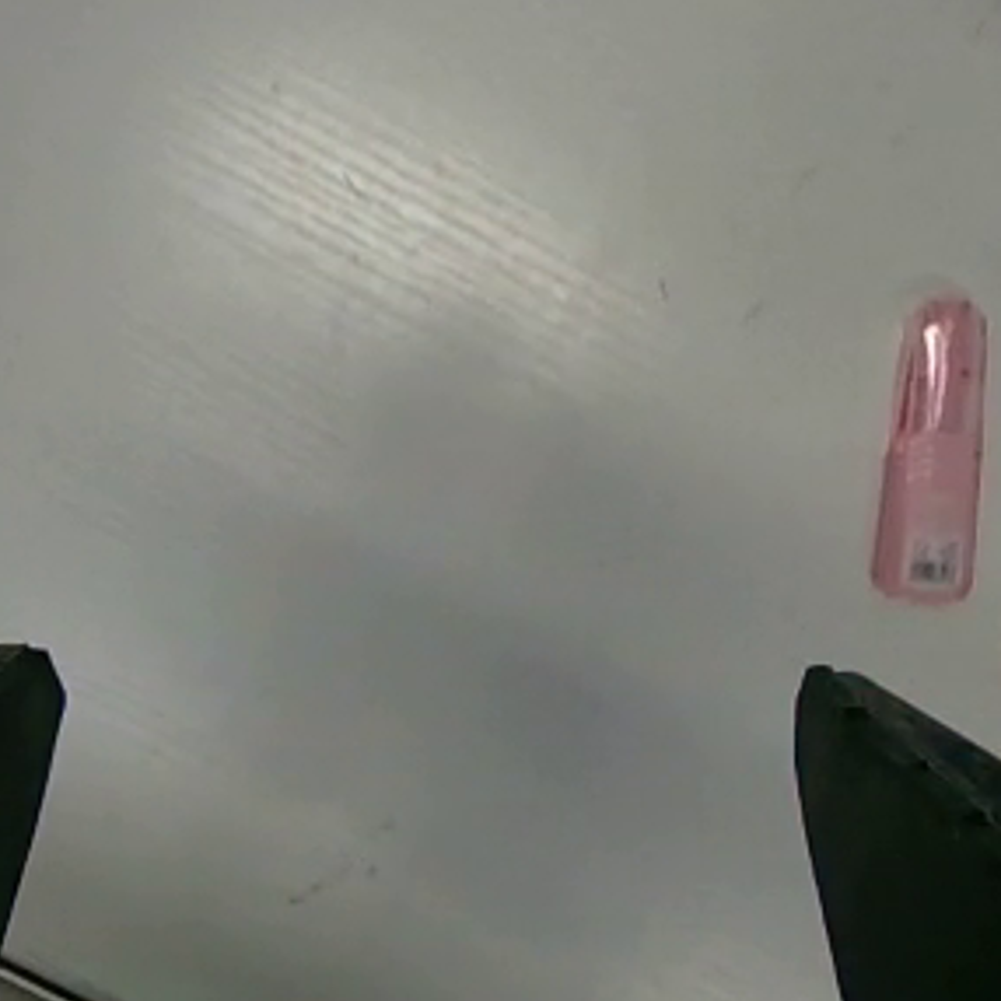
Q1. Can you estimate how long the pink bar is?
A1. 8.4 centimeters, roughly.

Q2. Let's figure out how wide the pink bar is.
A2. I'd put it at 2.6 centimeters.

Q3. How far does the camera sit from the pink bar?
A3. Approximately 38.2 centimeters.

